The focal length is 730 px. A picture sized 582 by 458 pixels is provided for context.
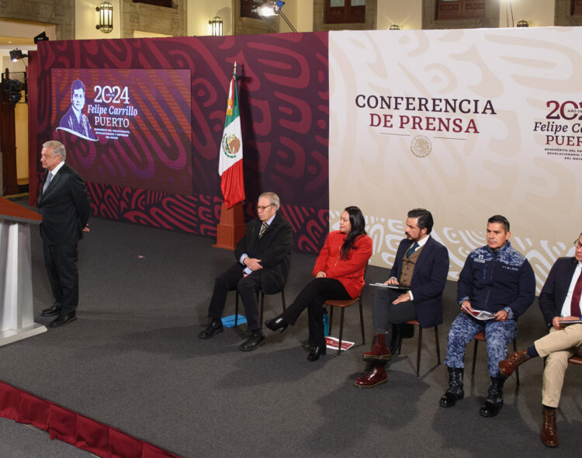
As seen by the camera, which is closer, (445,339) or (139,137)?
(445,339)

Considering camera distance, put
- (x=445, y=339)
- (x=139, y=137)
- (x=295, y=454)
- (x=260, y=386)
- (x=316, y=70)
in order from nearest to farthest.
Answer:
(x=295, y=454) → (x=260, y=386) → (x=445, y=339) → (x=316, y=70) → (x=139, y=137)

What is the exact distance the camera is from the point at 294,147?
7.88 m

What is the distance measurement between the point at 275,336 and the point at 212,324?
1.54 feet

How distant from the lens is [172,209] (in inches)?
359

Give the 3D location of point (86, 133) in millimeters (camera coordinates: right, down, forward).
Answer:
(-2742, -1275, 9750)

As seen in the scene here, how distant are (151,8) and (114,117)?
5354 millimetres

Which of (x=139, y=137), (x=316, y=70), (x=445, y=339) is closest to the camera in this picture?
(x=445, y=339)

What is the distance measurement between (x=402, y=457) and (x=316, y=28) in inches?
543

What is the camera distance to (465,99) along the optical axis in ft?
21.6

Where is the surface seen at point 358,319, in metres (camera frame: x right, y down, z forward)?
(0.54, 0.72, 5.81)

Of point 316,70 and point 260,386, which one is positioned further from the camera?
point 316,70

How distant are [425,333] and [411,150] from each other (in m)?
2.18

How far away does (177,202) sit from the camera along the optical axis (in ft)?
29.7

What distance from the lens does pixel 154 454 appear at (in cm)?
361

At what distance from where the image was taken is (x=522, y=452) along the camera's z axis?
11.9 feet

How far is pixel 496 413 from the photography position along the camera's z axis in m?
4.02

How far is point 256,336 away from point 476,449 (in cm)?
190

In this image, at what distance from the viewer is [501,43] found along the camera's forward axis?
630 cm

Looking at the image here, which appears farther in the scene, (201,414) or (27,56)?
(27,56)

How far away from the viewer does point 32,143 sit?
10.5 m

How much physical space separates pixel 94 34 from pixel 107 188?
4.62 meters

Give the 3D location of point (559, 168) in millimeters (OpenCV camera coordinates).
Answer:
(2285, -511, 6180)
